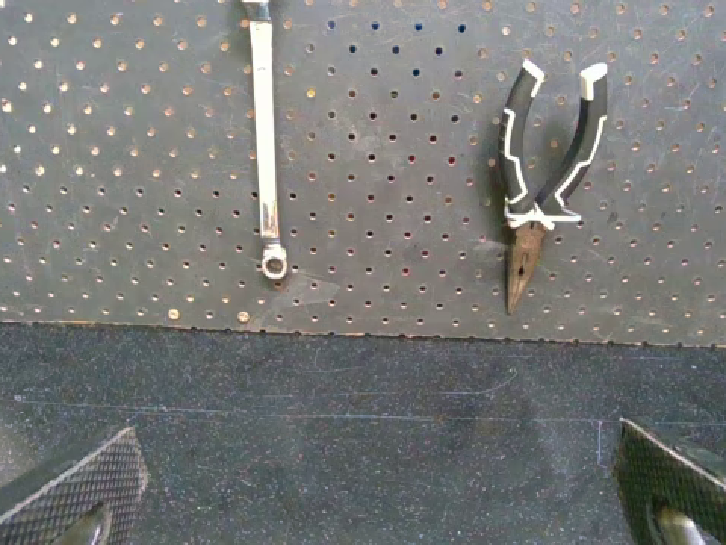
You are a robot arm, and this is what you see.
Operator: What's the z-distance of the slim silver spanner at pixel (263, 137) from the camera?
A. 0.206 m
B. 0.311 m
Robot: B. 0.311 m
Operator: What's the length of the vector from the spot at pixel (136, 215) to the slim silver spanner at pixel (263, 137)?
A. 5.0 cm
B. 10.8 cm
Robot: B. 10.8 cm
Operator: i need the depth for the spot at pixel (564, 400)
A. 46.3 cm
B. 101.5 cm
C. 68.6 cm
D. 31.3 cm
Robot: D. 31.3 cm
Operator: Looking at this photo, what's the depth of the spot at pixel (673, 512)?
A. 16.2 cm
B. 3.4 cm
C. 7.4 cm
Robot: C. 7.4 cm
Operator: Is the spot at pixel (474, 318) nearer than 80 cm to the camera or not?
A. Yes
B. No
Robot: A. Yes
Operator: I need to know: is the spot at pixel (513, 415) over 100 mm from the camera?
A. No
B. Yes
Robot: B. Yes
